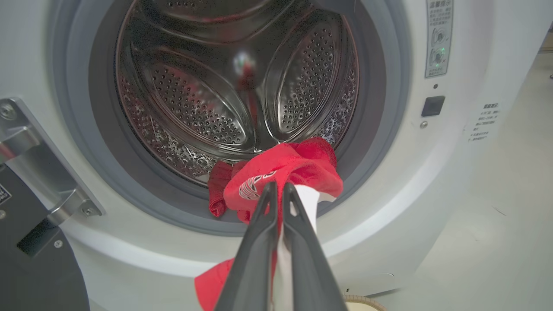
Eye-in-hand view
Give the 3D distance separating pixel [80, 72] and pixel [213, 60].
Around 32.2 centimeters
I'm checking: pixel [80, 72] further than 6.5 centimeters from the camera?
Yes
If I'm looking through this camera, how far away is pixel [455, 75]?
Around 18.1 centimeters
